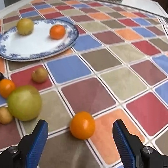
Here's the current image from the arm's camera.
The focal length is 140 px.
(1) Edge to edge, how wide is the mandarin at (x=82, y=125)? In centimeters, please. No need to be exact.
Solution: approx. 3 centimeters
(2) I want to know how far the yellow pear-like fruit at (x=25, y=26) is from the camera. In centimeters, please. No need to be exact.
Solution: approx. 33 centimeters
(3) What's the spatial distance between the checked tablecloth at (x=142, y=69) and the yellow pear-like fruit at (x=25, y=26)? In centimeters, please. No need to be exact.
Solution: approx. 30 centimeters
(4) How far back from the lens is the blue-rimmed white oval plate at (x=24, y=55)? In centimeters, please. No need to be exact.
Solution: approx. 28 centimeters
